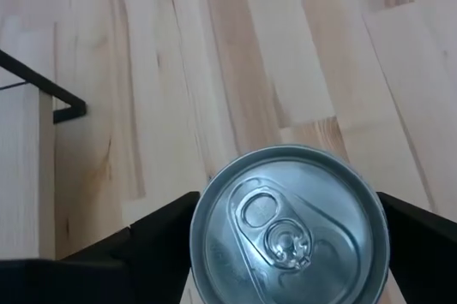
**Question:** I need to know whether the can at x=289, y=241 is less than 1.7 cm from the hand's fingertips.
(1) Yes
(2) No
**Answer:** (2)

